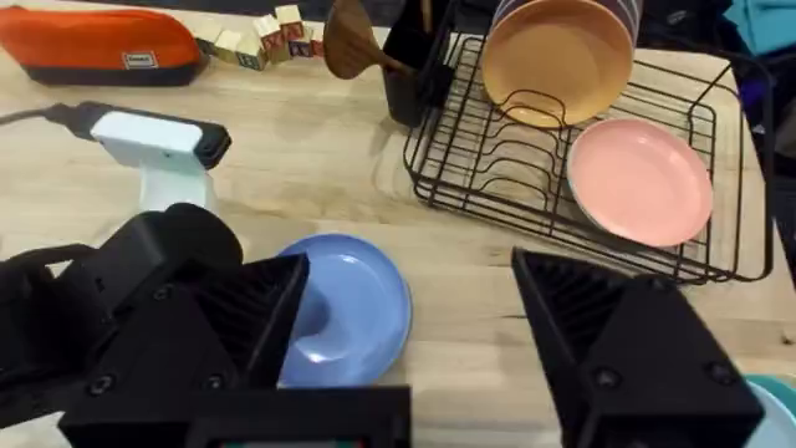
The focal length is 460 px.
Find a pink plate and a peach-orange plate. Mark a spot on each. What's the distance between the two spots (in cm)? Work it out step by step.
Pink plate: at (641, 181), depth: about 57.6 cm
Peach-orange plate: at (557, 56), depth: about 56.2 cm
Offset in the image plane: about 18.9 cm
Depth offset = 57.6 - 56.2 = 1.4 cm
Total distance = sqrt(offset in the image plane^2 + depth offset^2) = sqrt(18.9^2 + 1.4^2) = 19.0 cm
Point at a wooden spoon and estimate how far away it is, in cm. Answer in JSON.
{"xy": [355, 44], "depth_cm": 42.7}
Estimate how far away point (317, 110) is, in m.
0.62
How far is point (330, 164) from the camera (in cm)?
58.8
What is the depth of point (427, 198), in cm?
57.0
